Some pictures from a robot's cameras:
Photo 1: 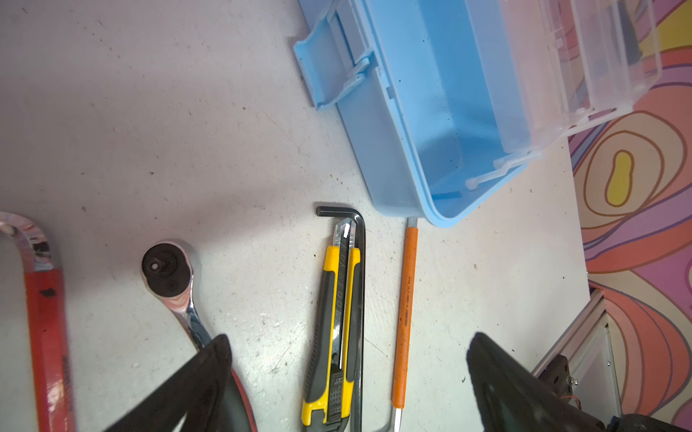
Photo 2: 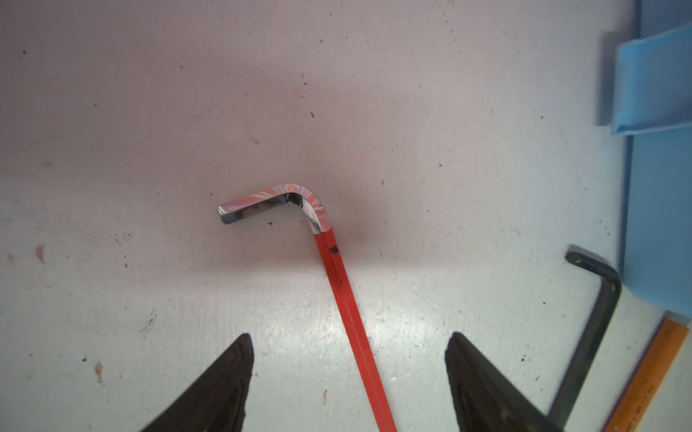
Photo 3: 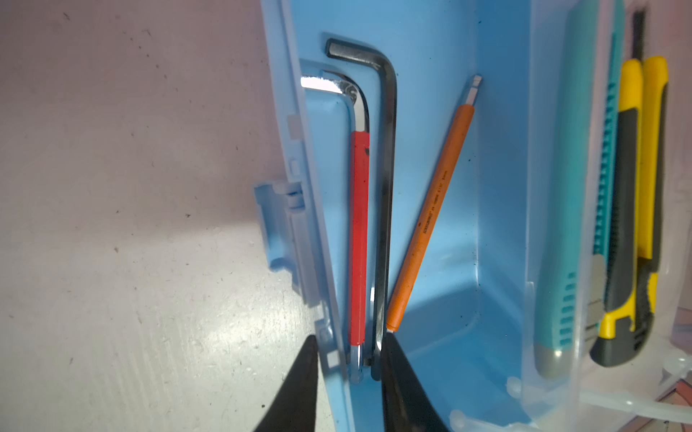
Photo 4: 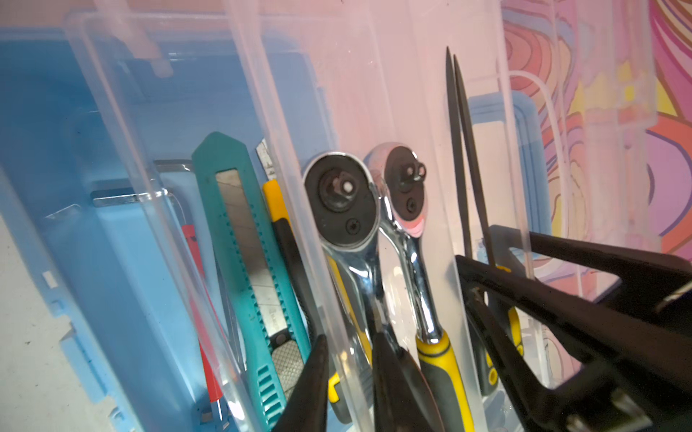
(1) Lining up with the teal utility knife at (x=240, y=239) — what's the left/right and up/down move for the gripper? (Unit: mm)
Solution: Left: 48 mm, then up: 27 mm.
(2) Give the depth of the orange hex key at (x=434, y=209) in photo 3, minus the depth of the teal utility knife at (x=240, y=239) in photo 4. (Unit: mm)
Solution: 62 mm.
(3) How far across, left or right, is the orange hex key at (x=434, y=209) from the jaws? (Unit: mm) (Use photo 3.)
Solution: Right: 64 mm.
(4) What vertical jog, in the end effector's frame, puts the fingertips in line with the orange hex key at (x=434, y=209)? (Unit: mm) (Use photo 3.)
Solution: Up: 12 mm.
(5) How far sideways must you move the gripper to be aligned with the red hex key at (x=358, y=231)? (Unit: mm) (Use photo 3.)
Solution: Right: 8 mm.
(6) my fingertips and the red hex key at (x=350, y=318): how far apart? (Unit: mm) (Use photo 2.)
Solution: 42 mm.
